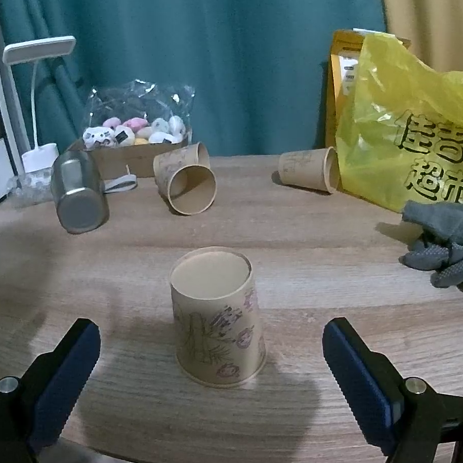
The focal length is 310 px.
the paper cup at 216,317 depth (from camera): 181 millimetres
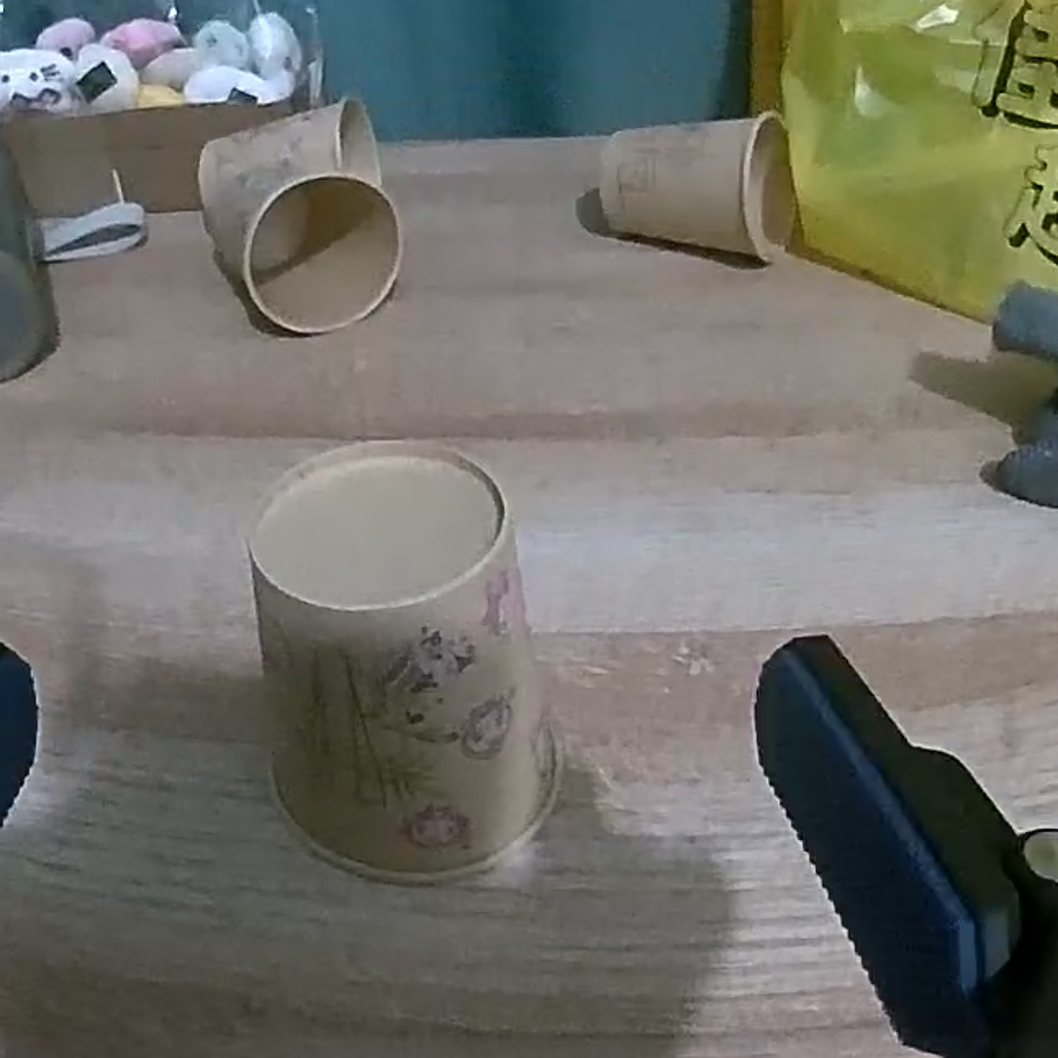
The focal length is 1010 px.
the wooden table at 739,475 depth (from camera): 330 millimetres
